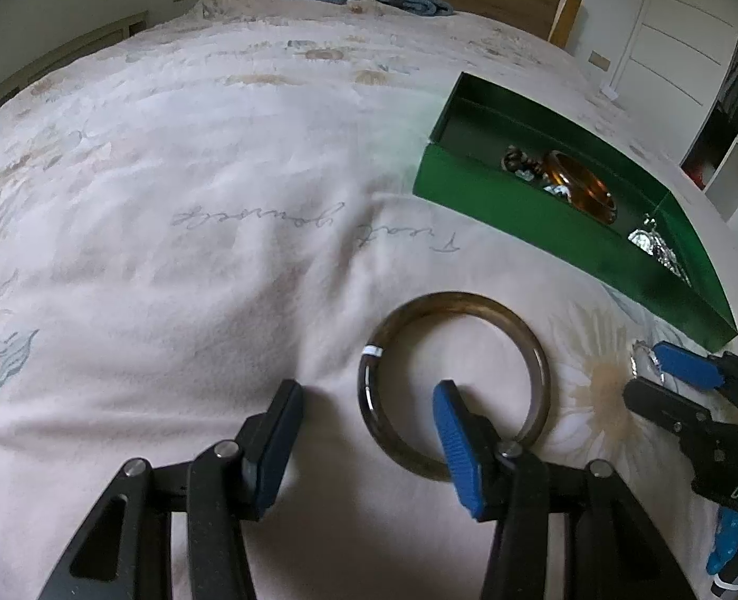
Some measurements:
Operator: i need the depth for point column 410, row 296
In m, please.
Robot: 0.129
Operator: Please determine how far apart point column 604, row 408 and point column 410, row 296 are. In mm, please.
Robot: 104
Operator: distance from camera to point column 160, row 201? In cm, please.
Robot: 13.9
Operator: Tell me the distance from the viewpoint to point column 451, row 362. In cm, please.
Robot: 11.7
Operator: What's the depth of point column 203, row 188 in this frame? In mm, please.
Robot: 149
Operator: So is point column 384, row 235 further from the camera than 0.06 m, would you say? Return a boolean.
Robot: True
